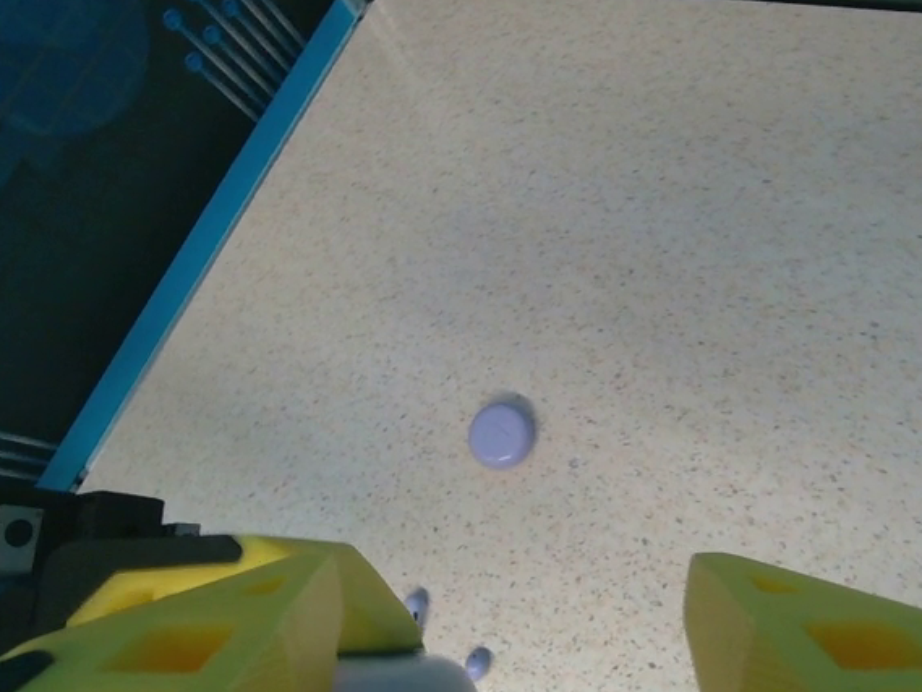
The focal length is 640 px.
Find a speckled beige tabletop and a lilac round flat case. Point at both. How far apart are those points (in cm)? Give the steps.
Speckled beige tabletop: pixel (712, 196), depth: about 48.8 cm
Lilac round flat case: pixel (503, 433), depth: about 46.3 cm
Offset across the image: about 24.1 cm
Depth offset = 48.8 - 46.3 = 2.5 cm
Straight-line distance = sqrt(offset across the image^2 + depth offset^2) = sqrt(24.1^2 + 2.5^2) = 24.2 cm
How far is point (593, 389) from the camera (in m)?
0.47
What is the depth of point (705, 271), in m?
0.47
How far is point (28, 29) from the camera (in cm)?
54.5
